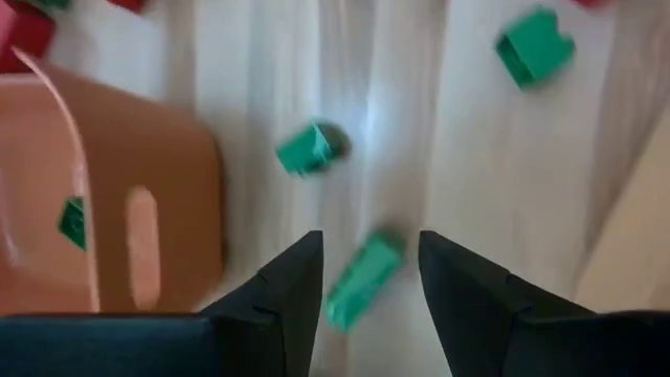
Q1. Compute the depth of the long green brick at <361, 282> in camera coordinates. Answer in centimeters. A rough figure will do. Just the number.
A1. 21

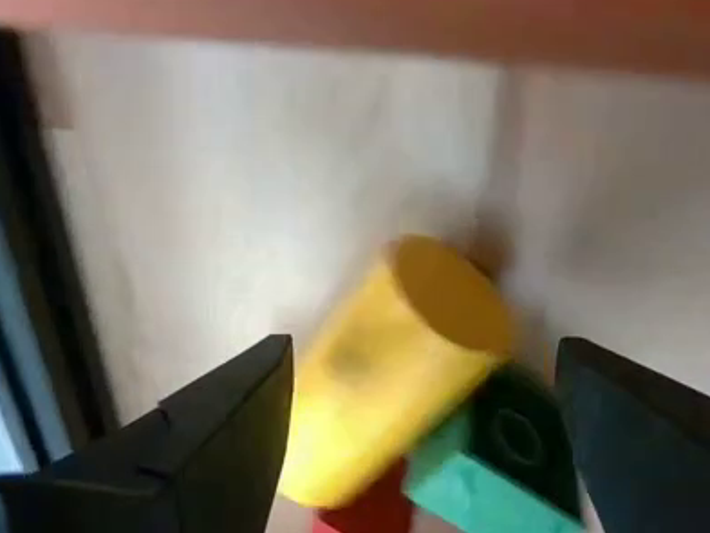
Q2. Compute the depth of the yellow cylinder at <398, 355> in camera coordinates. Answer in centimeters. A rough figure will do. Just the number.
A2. 10

